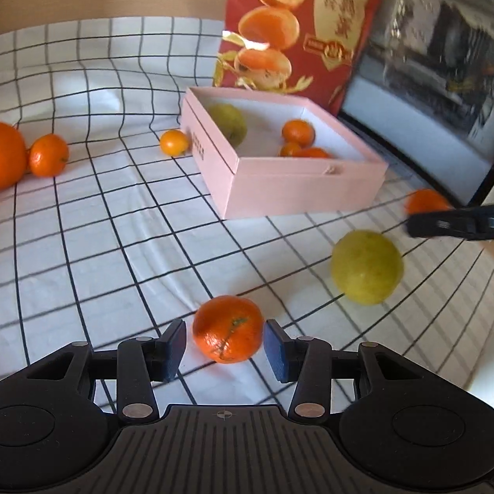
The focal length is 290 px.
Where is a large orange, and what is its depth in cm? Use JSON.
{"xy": [227, 326], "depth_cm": 14.5}
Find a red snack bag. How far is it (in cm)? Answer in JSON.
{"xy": [288, 45], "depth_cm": 34.6}
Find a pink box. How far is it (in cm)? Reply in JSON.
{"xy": [249, 181], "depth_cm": 24.8}
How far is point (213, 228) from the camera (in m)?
0.267
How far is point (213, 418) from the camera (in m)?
0.058
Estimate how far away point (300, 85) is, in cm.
39.8
